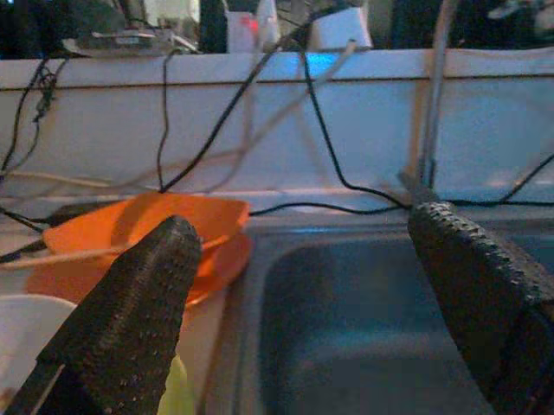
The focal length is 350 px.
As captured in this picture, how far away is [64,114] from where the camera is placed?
18.46 inches

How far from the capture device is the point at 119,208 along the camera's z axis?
402 millimetres

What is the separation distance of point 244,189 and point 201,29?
23.4 centimetres

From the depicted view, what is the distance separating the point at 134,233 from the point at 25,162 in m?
0.237

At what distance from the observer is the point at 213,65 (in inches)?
17.32

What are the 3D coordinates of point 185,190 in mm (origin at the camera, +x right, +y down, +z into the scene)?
(-134, -22, 504)

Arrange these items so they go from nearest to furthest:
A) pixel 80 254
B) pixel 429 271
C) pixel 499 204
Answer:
pixel 429 271 → pixel 80 254 → pixel 499 204

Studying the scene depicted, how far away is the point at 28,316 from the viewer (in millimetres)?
199

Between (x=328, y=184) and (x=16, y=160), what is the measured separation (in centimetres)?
44.3

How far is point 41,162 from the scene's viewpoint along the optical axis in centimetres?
49.1

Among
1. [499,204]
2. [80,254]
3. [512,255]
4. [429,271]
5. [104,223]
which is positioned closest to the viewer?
[512,255]

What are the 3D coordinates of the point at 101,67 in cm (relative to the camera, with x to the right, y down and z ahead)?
(-22.3, -17.5, 43.9)

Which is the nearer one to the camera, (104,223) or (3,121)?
(104,223)

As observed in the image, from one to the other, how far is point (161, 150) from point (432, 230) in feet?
1.462

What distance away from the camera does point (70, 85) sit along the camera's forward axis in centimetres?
45.0

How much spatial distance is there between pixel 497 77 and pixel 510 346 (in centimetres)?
50.0

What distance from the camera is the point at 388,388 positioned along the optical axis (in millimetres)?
414

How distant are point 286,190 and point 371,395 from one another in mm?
284

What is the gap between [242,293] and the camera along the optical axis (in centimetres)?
33.0

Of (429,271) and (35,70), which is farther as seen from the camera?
(35,70)

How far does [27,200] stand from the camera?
1.650ft

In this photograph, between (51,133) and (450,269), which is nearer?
(450,269)

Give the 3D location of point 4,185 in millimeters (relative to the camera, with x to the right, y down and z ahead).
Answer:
(-393, -29, 500)
